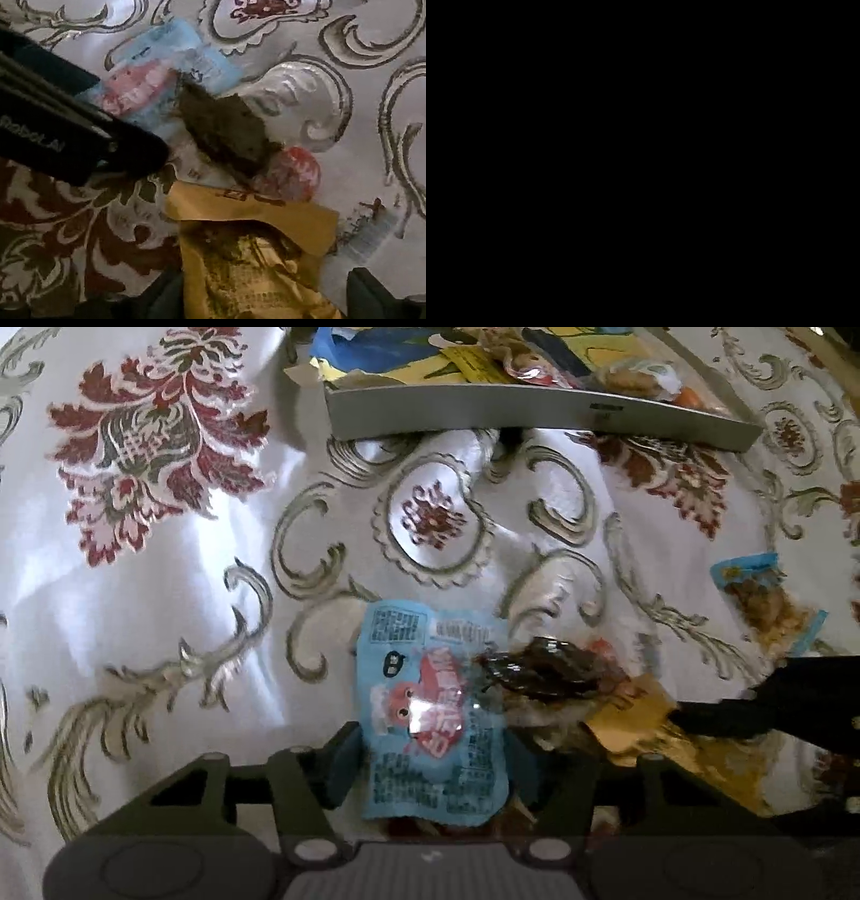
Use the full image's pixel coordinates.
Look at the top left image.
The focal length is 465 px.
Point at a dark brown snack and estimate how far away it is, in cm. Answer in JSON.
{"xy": [227, 129], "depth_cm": 20.2}
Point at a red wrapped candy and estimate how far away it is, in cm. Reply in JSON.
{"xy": [293, 171], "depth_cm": 19.1}
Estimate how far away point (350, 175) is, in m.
0.190
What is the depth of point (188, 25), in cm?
24.3
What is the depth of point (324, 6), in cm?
23.5
